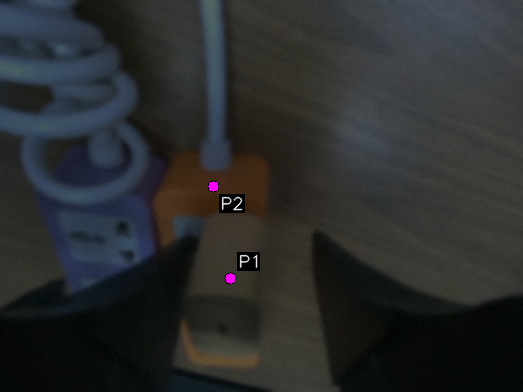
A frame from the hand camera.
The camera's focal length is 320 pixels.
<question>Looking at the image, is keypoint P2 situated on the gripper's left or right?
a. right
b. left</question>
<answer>b</answer>
